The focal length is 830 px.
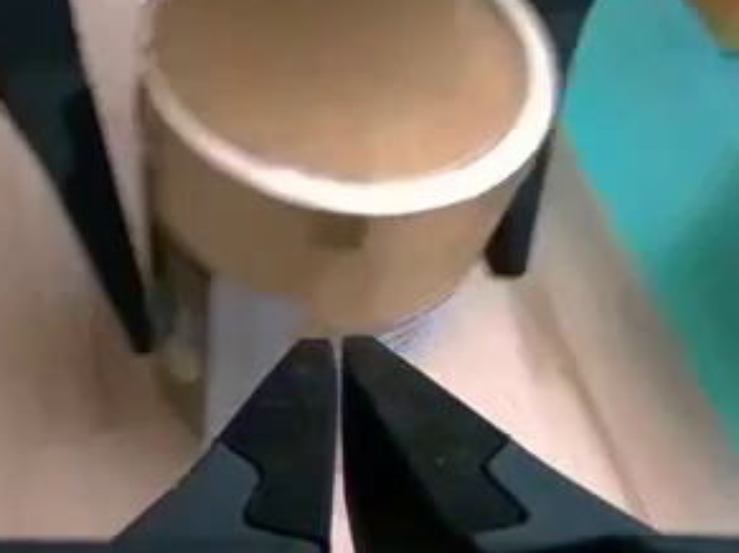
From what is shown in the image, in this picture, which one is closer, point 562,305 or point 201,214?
point 201,214

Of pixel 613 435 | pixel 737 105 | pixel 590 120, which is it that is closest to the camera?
pixel 737 105

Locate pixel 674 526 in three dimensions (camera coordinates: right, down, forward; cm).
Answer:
(7.0, 5.8, 20.7)

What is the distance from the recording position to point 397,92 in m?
0.113

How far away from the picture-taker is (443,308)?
0.226 m

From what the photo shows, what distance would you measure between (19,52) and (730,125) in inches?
6.12

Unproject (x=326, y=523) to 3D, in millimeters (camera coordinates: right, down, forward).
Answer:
(-3, 18, 63)

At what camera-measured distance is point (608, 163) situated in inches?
9.75

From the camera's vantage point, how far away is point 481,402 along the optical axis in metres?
0.214

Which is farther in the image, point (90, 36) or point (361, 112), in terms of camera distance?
point (90, 36)

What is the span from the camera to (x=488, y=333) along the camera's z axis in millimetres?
224

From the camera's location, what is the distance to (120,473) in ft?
0.607

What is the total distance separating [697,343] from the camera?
0.736 feet

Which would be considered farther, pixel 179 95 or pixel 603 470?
pixel 603 470

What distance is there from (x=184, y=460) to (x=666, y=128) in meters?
0.146

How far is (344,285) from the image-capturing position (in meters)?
0.116

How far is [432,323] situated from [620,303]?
0.178ft

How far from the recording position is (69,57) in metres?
0.136

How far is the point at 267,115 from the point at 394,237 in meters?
0.023

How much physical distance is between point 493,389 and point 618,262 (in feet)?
0.193

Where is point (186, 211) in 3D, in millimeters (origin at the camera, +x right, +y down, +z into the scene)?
(-26, -9, 115)

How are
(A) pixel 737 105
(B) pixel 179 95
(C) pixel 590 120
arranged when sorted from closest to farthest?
1. (B) pixel 179 95
2. (A) pixel 737 105
3. (C) pixel 590 120

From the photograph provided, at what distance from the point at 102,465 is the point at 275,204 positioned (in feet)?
0.360
